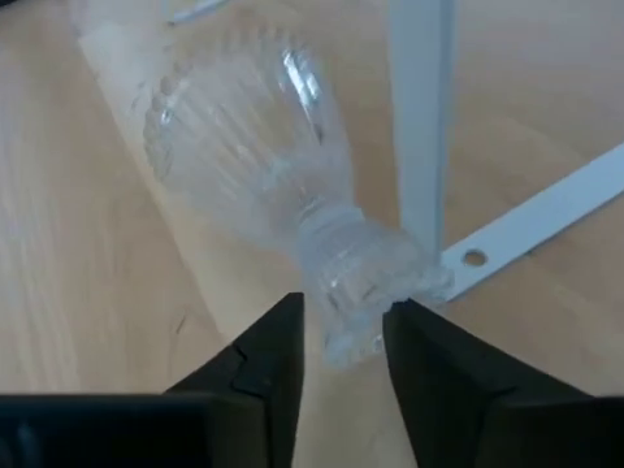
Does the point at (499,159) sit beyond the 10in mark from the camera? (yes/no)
no
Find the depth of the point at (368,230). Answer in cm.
Roughly 11.7cm.
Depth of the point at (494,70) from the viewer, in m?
The depth is 0.215m.
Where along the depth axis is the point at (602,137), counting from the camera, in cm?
16.9cm, roughly.
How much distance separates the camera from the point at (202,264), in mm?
It's roughly 169mm from the lens.
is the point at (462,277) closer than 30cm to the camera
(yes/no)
yes
